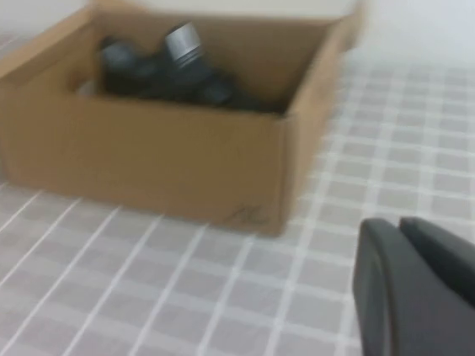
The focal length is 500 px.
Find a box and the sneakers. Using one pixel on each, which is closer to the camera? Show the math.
Box: pixel (139, 155), depth ≈ 47.5 cm
Sneakers: pixel (173, 70), depth ≈ 56.7 cm
Comparison: 47.5 < 56.7
Answer: box
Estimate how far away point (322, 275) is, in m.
0.423
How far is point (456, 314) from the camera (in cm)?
7.9
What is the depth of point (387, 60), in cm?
75.5
